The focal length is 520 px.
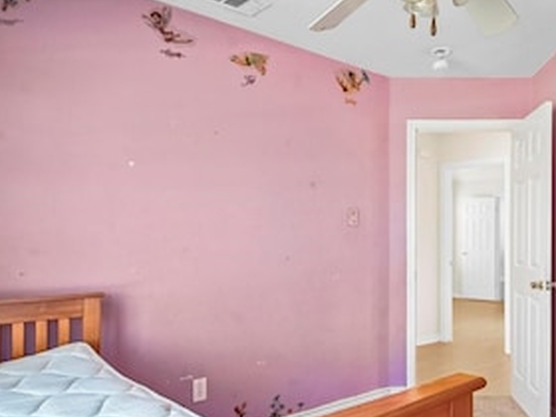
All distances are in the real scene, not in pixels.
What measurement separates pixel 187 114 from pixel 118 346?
1.19 meters

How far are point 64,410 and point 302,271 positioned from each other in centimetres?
176

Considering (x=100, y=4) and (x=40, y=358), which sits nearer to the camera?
(x=40, y=358)

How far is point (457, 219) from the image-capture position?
826 cm

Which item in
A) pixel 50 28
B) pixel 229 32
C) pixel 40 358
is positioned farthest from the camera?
pixel 229 32

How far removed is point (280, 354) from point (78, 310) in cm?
120

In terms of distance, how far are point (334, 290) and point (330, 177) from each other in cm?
72

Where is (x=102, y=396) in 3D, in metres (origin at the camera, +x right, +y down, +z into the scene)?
(-0.55, 0.61, 1.75)

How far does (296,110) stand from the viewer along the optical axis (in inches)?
127

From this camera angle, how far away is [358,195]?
346 cm

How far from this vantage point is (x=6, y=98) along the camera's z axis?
236 centimetres

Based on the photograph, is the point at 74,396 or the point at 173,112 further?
the point at 173,112

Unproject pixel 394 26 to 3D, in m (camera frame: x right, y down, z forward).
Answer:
(0.63, -0.95, 2.78)

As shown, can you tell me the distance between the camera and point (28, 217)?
2.37 metres

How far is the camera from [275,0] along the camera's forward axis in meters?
2.60

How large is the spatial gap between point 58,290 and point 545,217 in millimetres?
2525

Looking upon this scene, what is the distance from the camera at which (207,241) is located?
286 cm

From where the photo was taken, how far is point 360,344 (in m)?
3.41

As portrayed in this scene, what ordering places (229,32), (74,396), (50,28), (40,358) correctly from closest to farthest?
(74,396) < (40,358) < (50,28) < (229,32)

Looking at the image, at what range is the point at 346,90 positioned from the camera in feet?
11.3

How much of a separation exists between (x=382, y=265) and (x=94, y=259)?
1.85 m

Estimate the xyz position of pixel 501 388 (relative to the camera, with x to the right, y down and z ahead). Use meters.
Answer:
(1.67, 1.34, 3.61)
